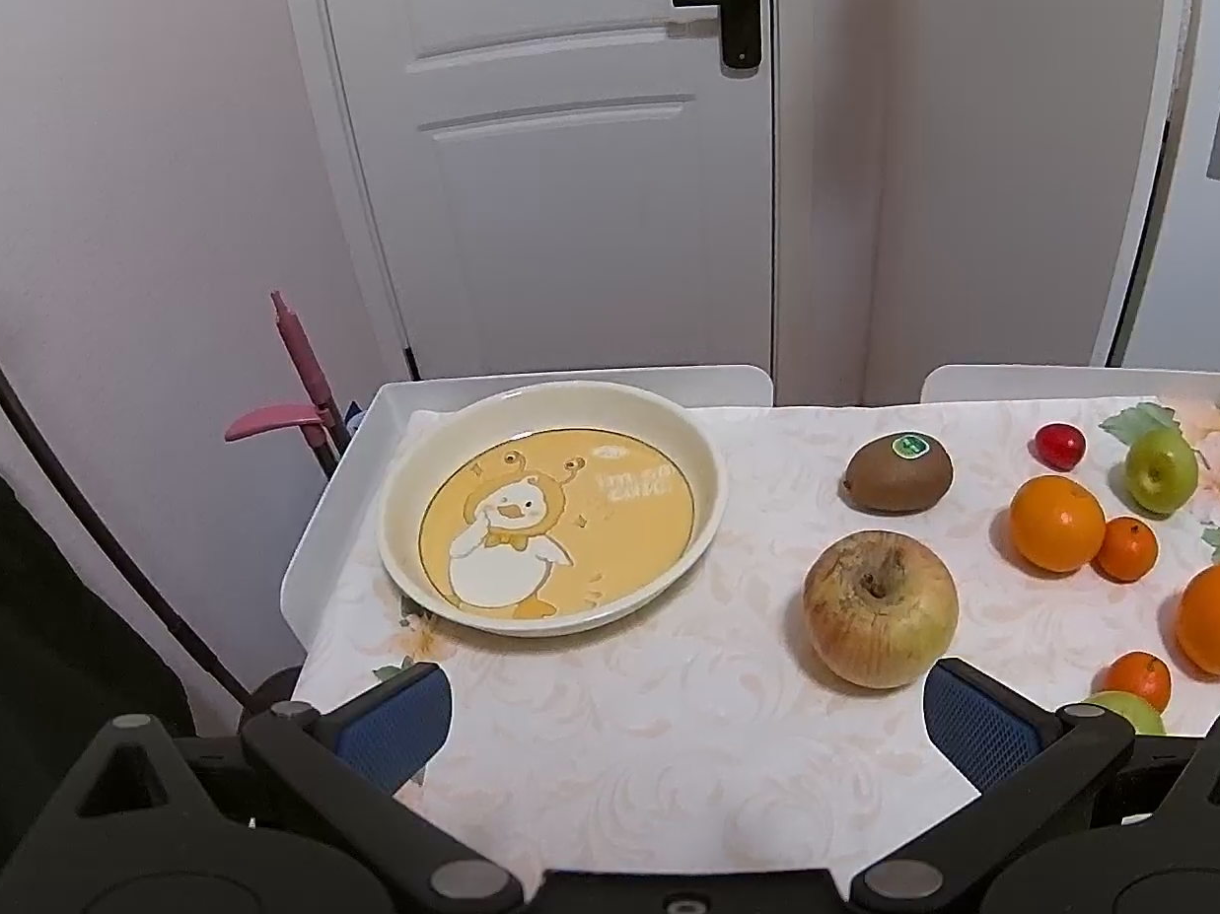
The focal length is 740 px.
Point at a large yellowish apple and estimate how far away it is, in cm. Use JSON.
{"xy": [881, 609], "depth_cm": 29.2}
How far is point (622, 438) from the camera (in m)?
0.445
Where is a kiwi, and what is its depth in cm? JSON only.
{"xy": [897, 474], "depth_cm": 38.2}
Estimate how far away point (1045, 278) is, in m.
0.596
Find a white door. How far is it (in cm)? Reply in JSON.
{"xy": [560, 95], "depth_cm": 105.6}
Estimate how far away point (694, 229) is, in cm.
121.9
